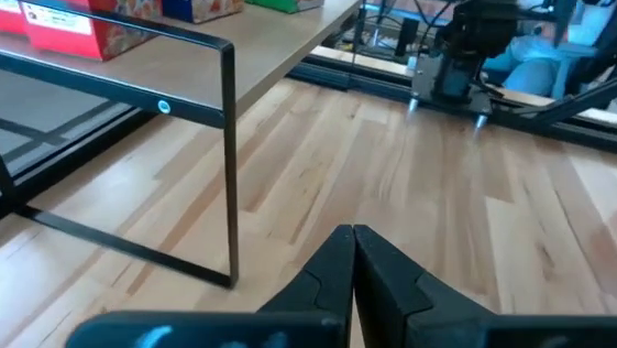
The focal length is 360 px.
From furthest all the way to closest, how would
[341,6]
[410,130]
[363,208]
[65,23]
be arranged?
[410,130], [341,6], [363,208], [65,23]

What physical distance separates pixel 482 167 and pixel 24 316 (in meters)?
0.470

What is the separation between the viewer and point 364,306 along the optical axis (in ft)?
0.279

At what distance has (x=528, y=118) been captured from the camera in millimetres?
534

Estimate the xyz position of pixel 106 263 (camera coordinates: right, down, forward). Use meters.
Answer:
(-0.156, 0.069, 0.278)

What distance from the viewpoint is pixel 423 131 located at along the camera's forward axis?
509 millimetres

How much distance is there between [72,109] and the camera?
208.3 cm

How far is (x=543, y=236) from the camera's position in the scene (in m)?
0.353

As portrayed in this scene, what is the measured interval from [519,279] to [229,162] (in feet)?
0.895

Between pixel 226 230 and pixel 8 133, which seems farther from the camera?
pixel 8 133

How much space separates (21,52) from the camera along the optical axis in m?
0.211

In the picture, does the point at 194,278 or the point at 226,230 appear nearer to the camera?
the point at 194,278

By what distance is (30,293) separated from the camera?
25.2cm

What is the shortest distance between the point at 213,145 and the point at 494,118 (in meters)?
0.426

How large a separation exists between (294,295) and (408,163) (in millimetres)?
397

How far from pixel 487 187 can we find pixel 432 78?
10.09 inches

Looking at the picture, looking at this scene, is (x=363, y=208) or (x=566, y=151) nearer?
(x=363, y=208)

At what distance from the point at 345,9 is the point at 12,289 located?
1.296ft

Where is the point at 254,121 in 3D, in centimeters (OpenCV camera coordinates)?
(-7.1, -6.9, 47.7)

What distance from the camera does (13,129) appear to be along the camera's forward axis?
187.6 centimetres

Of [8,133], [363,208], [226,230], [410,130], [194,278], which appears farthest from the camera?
[8,133]

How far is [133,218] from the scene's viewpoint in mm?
317

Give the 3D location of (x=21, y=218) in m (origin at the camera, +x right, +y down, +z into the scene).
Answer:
(-0.239, 0.037, 0.304)
